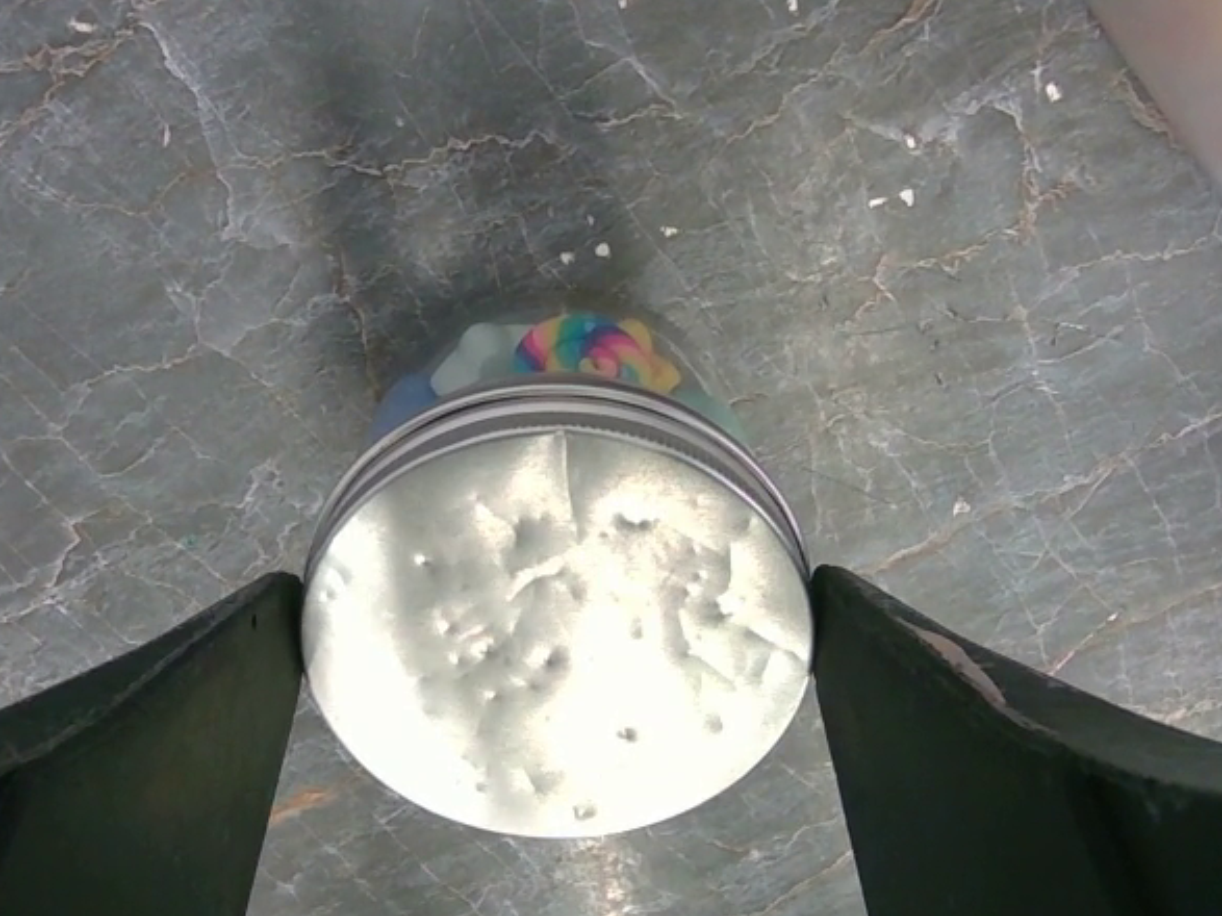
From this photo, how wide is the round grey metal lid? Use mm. 77 mm
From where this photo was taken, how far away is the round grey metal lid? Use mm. Somewhere near 136 mm.
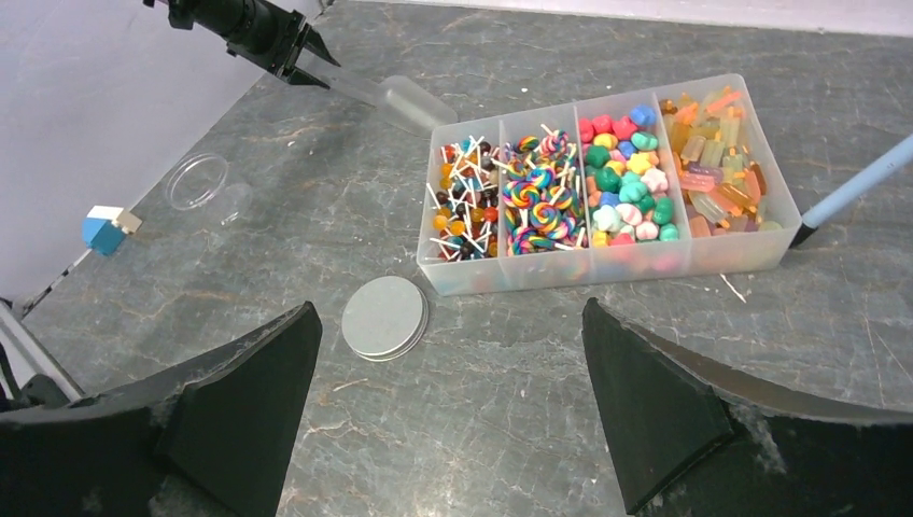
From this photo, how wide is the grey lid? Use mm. 82 mm
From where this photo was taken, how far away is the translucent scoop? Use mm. Somewhere near 588 mm.
